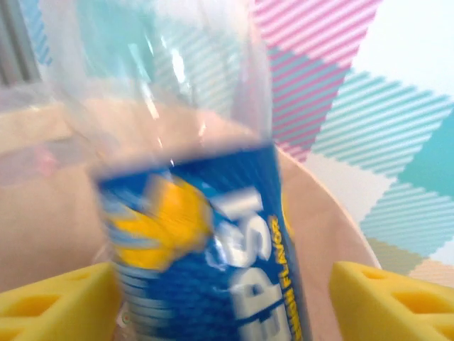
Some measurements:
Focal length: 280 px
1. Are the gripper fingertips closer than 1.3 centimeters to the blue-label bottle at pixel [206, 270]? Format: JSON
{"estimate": false}
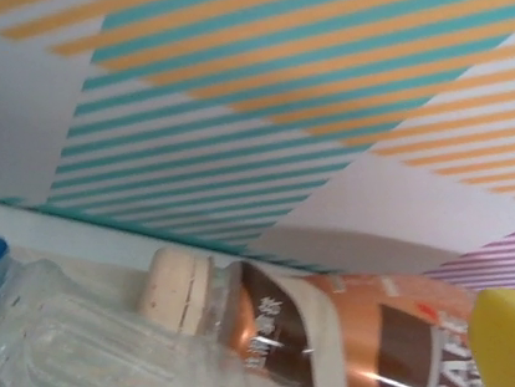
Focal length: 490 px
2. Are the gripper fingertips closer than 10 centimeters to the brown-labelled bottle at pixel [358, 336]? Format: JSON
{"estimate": true}
